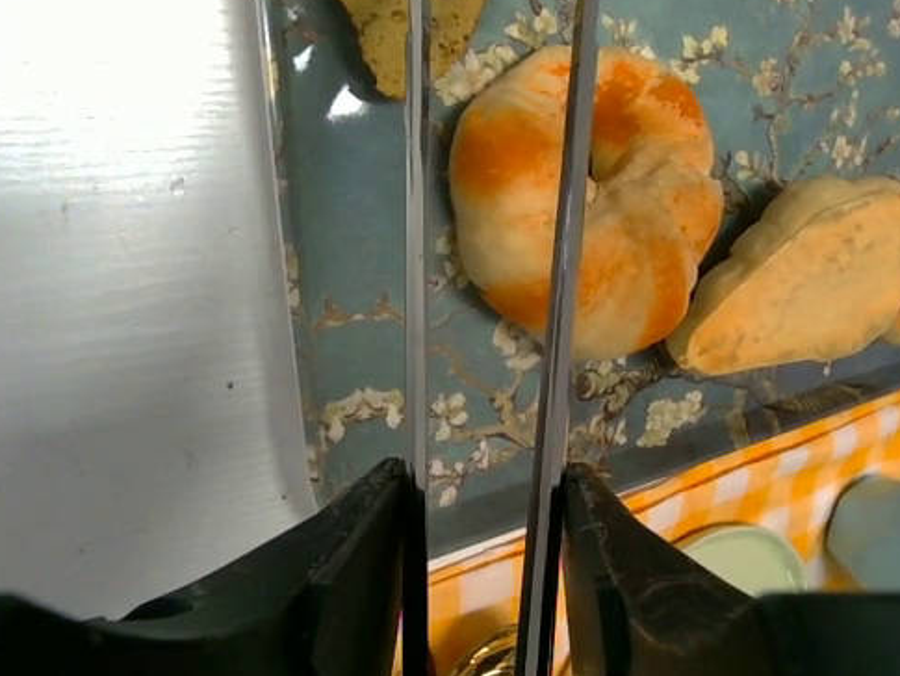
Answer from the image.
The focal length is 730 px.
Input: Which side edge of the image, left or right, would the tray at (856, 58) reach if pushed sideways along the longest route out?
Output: left
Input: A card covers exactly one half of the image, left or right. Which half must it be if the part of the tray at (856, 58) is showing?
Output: left
